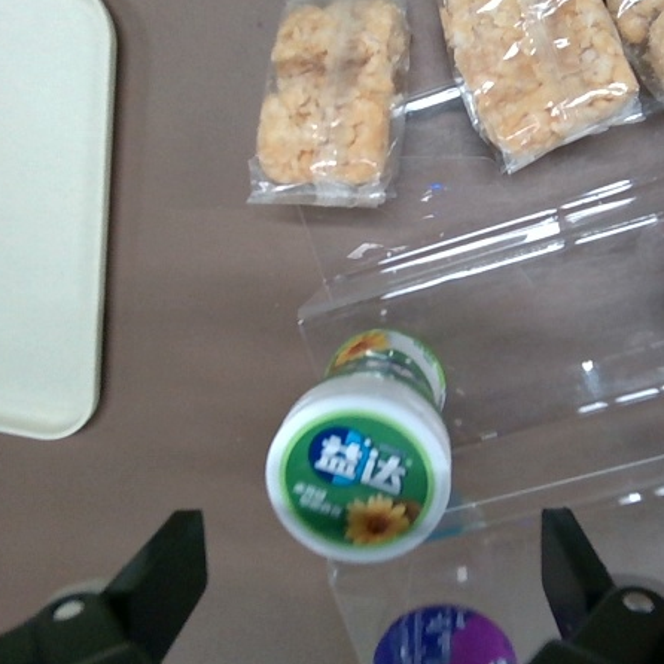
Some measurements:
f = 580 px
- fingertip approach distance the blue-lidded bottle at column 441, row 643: 20 mm
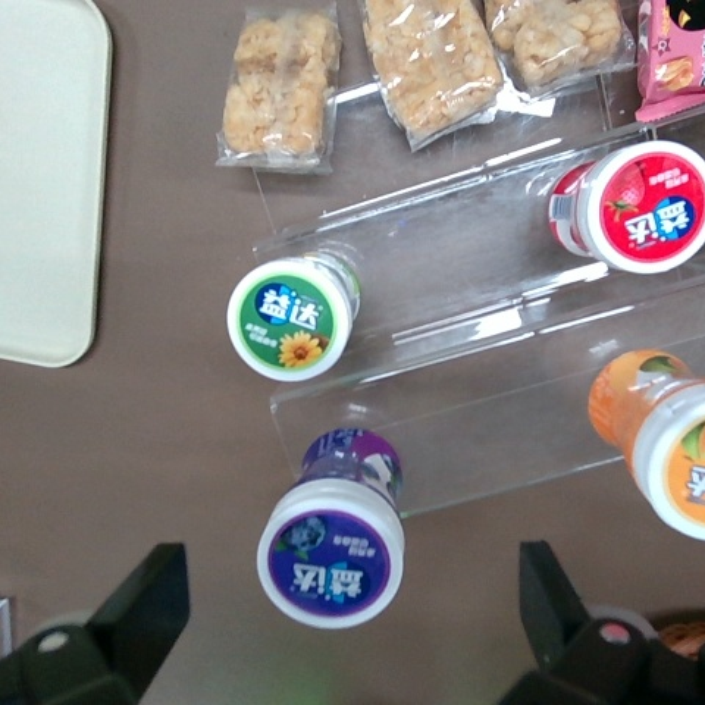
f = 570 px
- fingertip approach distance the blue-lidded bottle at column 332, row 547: 48 mm
